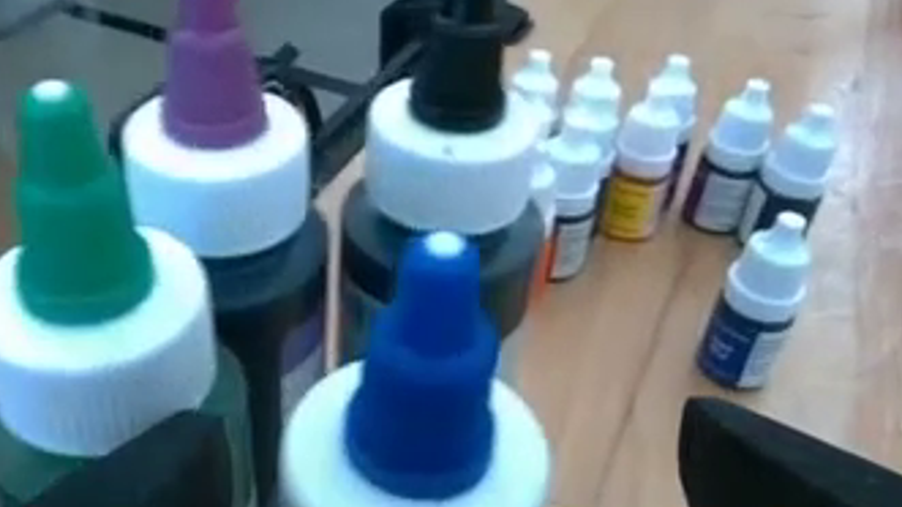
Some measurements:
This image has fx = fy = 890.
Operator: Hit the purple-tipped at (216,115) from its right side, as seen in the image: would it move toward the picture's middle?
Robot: no
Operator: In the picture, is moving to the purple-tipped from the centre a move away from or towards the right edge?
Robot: away from
